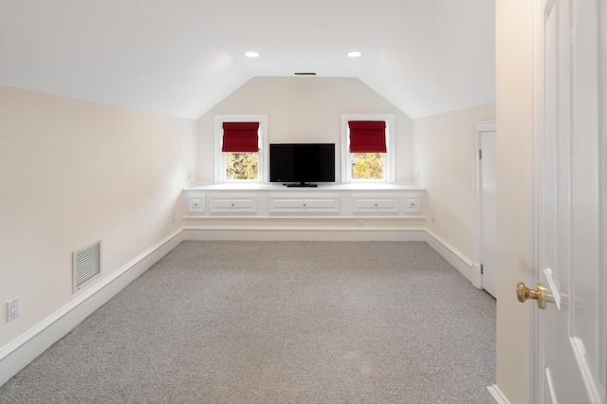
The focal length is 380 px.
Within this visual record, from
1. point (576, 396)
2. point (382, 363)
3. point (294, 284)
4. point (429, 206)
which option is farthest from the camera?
point (429, 206)

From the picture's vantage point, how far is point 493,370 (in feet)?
7.13

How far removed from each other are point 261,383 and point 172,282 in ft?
6.53

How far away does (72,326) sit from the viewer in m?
2.77

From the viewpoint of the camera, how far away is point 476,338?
2.56 meters

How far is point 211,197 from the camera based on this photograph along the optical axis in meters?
5.30

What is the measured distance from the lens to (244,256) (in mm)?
4621

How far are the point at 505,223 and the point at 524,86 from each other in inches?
21.9

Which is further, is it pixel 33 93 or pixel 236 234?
pixel 236 234

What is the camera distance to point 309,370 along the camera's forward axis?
2205 millimetres

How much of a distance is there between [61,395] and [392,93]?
4623 mm

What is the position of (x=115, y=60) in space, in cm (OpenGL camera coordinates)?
(-132, 99, -265)

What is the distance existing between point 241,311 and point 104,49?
2.11 m

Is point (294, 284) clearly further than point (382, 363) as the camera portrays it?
Yes

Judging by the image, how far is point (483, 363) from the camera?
225 centimetres

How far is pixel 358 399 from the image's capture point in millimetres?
1937

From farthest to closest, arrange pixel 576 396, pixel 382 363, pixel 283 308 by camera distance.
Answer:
pixel 283 308 > pixel 382 363 > pixel 576 396

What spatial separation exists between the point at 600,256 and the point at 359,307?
2624 mm

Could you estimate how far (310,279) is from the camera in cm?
380

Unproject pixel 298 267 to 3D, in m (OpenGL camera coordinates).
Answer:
(-0.06, -0.72, -4.16)

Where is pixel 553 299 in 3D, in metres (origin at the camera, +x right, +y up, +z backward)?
(0.59, -0.23, -0.90)

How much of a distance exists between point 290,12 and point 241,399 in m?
2.65

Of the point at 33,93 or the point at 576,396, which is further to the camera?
the point at 33,93
